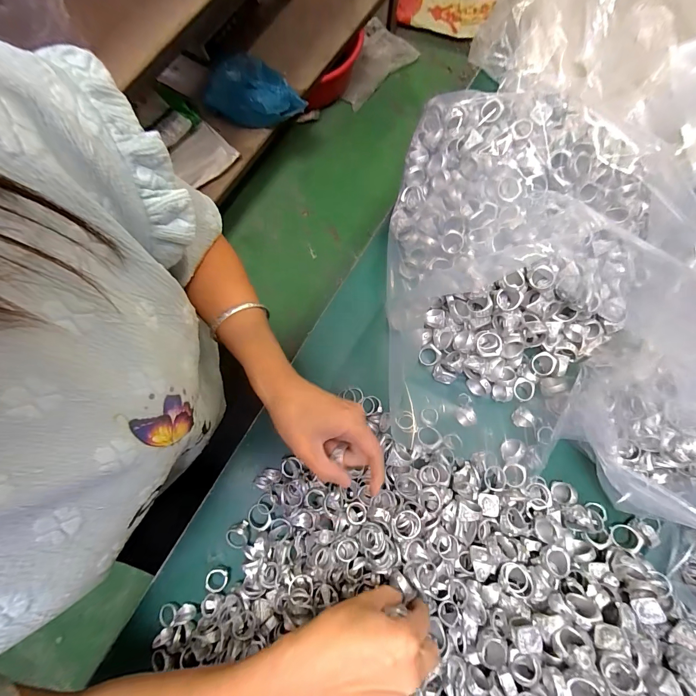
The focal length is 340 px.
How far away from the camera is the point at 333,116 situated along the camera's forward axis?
1.256 metres

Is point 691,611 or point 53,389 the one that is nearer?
point 53,389

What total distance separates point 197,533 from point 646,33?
728mm

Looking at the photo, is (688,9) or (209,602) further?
(688,9)

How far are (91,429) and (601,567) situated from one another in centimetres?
47.2

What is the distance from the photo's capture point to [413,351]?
1.342 feet

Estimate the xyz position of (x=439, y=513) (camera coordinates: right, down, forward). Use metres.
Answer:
(0.091, 0.165, 0.343)

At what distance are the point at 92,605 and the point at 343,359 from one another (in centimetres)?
118.1

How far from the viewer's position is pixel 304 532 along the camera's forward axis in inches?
13.97

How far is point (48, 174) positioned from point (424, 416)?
1.196ft

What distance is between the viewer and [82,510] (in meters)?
0.211

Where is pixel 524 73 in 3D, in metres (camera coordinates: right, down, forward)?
(0.236, -0.366, 0.459)

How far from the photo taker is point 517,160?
1.245ft

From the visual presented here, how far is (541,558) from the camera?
0.336 meters

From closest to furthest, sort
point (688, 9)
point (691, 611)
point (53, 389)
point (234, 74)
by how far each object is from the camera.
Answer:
point (53, 389) < point (691, 611) < point (688, 9) < point (234, 74)

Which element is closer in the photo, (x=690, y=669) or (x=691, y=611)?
(x=690, y=669)

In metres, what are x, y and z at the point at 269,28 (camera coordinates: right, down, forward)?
(-0.274, -1.121, 1.205)

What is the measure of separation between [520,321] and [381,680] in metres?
0.337

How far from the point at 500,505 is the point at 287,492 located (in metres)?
0.225

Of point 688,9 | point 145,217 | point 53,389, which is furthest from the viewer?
point 688,9

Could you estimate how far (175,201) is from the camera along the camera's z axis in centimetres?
23.0

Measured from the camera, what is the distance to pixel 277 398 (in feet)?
0.975

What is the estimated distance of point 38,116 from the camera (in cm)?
16.3
